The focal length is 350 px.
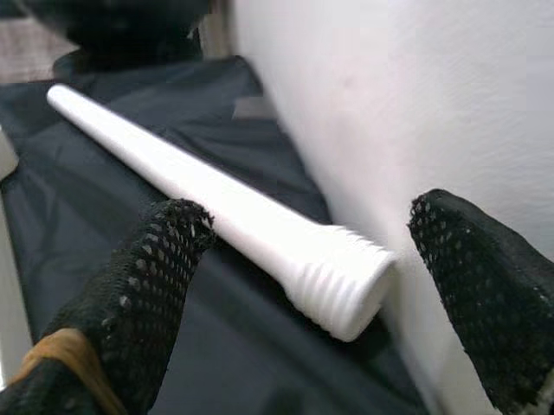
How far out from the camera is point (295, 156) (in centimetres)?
32.9

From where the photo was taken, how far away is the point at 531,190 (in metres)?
0.108

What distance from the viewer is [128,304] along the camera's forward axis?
6.0 centimetres

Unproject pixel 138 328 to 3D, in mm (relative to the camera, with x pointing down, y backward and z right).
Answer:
(22, -62, -24)

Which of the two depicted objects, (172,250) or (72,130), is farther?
(72,130)

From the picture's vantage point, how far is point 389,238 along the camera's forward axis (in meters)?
0.192

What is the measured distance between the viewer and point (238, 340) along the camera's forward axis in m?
0.182

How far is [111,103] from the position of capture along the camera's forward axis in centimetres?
43.6

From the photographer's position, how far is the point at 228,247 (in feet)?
0.775

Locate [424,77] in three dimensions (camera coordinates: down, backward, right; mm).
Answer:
(-54, -148, 63)

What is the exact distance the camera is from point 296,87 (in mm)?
319

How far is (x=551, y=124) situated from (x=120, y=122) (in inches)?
13.23

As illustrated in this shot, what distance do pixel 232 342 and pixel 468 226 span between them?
0.138 meters

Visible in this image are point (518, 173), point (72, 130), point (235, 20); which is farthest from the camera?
point (235, 20)

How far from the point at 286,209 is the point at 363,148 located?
0.060 meters

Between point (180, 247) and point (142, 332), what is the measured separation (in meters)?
0.025

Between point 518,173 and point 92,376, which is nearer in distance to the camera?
point 92,376

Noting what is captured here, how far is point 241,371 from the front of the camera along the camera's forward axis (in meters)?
0.169

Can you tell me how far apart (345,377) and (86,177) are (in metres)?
0.265

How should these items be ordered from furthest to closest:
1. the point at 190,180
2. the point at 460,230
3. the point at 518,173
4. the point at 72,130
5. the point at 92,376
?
the point at 72,130 → the point at 190,180 → the point at 518,173 → the point at 460,230 → the point at 92,376

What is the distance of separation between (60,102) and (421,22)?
1.331 feet

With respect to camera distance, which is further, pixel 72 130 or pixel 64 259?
pixel 72 130

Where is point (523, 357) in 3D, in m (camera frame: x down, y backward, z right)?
(0.027, -0.062, 0.044)
